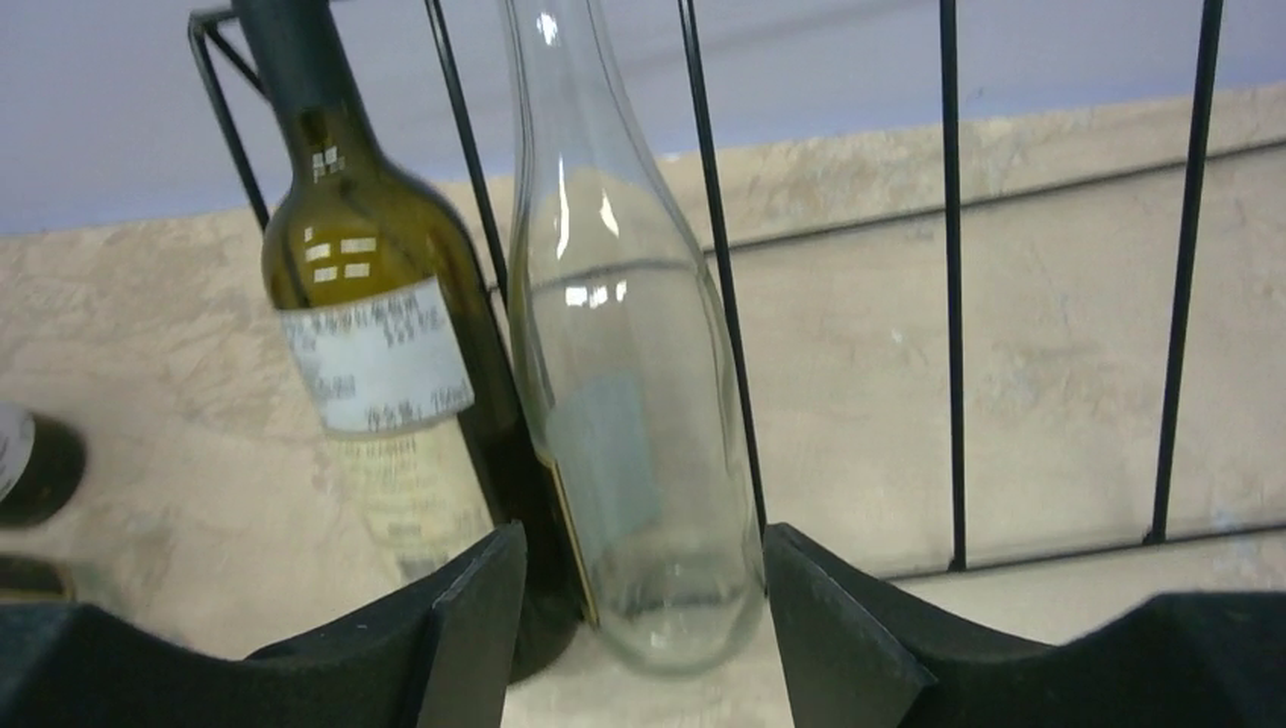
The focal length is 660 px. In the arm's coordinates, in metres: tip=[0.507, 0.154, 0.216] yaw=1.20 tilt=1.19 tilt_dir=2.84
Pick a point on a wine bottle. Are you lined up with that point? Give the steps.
Wine bottle: pixel (41, 448)
Spot straight below the gripper: (706, 605)
Gap right in the image ≈ -0.391 m
Gap up in the image ≈ 0.097 m
Image right, in the arm's axes = (cos(yaw), sin(yaw)) = (cos(1.20), sin(1.20)) = (0.362, 0.932)
Image up, in the arm's axes = (-sin(yaw), cos(yaw)) = (-0.932, 0.362)
Move = gap right × image right + gap up × image up = -0.391 × (0.362, 0.932) + 0.097 × (-0.932, 0.362) = (-0.232, -0.329) m
Goal = tip + move = (0.507, 0.154) + (-0.232, -0.329) = (0.275, -0.175) m
Length of the move = √((-0.232)² + (-0.329)²) = 0.403 m
Lined up (within 0.02 m)? 0.403 ≥ 0.02, so no
